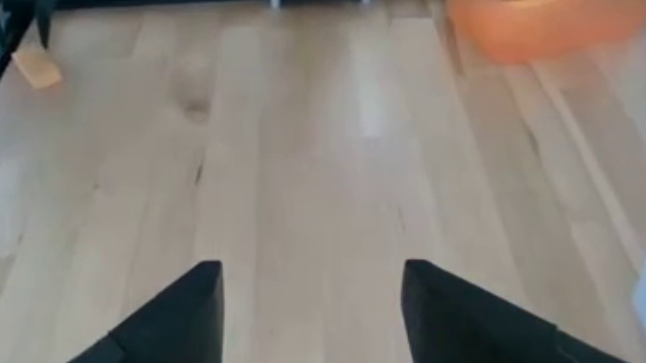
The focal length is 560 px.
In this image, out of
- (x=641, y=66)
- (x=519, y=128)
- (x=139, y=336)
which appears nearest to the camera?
(x=139, y=336)

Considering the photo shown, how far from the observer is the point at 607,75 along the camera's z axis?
57.3cm

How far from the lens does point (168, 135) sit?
50.8 cm

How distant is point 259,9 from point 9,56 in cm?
29.0

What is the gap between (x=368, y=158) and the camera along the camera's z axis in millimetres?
489

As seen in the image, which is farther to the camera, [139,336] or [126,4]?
[126,4]

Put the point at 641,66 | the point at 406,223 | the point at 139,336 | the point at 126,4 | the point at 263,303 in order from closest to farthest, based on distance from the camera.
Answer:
the point at 139,336 < the point at 263,303 < the point at 406,223 < the point at 641,66 < the point at 126,4

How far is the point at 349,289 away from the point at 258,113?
0.208m

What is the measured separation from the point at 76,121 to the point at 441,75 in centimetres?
35.9

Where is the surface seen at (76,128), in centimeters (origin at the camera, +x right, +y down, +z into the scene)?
(-23.5, -5.1, 51.3)

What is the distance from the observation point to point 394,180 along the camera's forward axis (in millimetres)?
472

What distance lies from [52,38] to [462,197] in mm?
481

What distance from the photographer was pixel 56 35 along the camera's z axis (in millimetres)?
622

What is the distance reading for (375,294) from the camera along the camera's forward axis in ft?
1.302

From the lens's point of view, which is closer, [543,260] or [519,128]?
[543,260]

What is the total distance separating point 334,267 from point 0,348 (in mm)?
240

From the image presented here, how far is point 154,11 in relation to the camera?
2.150ft

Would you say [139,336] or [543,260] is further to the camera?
[543,260]

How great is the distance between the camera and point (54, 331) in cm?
37.0

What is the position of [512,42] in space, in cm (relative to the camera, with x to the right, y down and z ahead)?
(17.9, -13.3, 56.3)

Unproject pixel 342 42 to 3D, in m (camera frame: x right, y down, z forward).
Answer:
(0.019, -0.149, 0.611)

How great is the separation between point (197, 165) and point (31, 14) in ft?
1.180

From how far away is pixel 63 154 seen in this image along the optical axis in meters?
0.489
